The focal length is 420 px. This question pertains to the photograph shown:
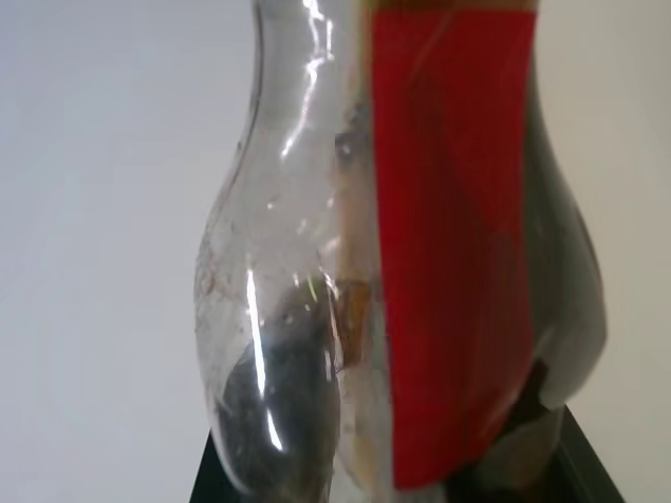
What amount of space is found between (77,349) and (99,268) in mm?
71

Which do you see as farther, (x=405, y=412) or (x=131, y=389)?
(x=131, y=389)

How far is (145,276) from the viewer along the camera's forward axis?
355 millimetres

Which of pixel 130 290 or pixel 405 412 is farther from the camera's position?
pixel 130 290

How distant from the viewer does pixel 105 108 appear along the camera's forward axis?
1.257ft

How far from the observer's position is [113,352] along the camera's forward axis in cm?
35.0

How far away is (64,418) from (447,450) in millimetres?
389

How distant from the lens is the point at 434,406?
0.304 ft

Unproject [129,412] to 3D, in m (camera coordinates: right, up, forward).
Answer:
(-0.170, -0.133, 0.341)

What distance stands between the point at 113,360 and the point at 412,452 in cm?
34.9

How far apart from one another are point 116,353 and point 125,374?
19mm

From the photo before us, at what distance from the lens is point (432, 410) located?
8.9 centimetres

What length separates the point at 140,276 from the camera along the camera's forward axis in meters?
0.356

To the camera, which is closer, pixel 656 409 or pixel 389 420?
pixel 389 420

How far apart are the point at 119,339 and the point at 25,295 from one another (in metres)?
0.102

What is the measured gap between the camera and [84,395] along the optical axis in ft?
1.142

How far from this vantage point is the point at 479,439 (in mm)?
72

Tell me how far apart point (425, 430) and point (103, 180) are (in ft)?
1.265

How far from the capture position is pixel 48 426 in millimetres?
349

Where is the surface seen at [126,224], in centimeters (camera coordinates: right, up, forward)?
(-18.3, 2.3, 36.4)

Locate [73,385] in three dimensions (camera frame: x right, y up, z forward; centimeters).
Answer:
(-22.3, -11.4, 35.1)
